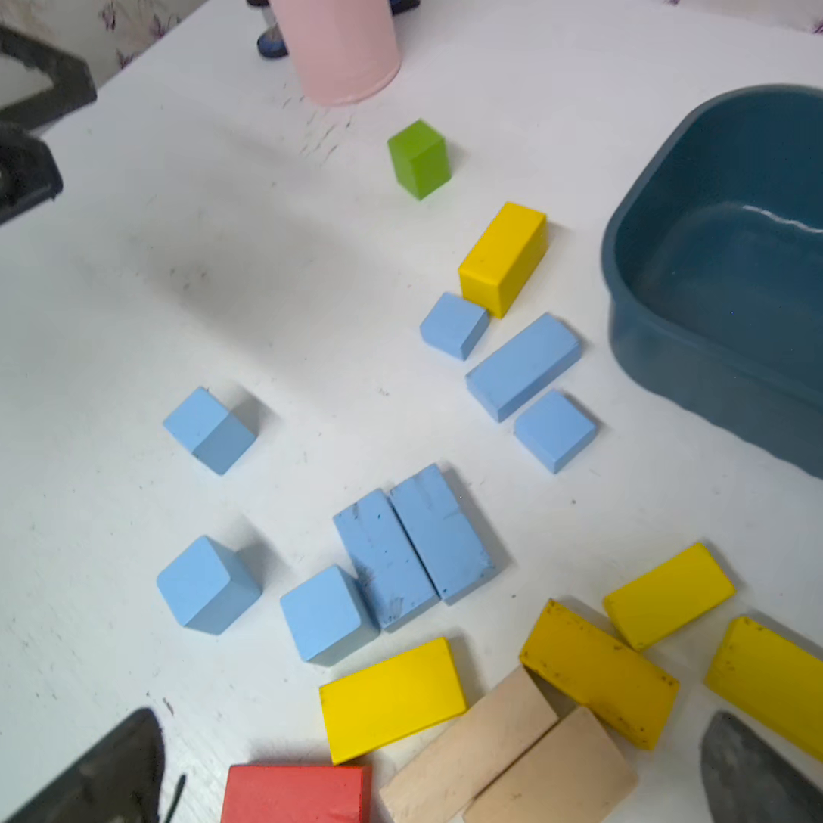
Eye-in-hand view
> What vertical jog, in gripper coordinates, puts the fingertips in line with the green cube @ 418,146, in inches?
The up/down offset of the green cube @ 418,146 from the tool axis, in the tool frame, is 4.2 in up.
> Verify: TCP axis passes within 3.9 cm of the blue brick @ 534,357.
No
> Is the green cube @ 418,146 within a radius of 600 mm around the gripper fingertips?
Yes
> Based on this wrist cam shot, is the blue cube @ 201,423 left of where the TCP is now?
Yes
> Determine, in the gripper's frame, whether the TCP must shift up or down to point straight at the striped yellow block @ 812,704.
In the gripper frame, the vertical direction toward the striped yellow block @ 812,704 is down.
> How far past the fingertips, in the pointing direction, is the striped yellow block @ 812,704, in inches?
About 2.9 in along the axis.
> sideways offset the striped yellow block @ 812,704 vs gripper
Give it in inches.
Roughly 5.7 in to the right for the striped yellow block @ 812,704.
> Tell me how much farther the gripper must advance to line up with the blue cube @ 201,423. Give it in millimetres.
It's 195 mm.
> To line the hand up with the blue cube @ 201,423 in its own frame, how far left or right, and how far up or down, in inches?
The alignment correction needed for the blue cube @ 201,423 in the gripper's own frame is 5.2 in to the left and 1.0 in down.
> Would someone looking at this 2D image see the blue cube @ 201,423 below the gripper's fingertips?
No.
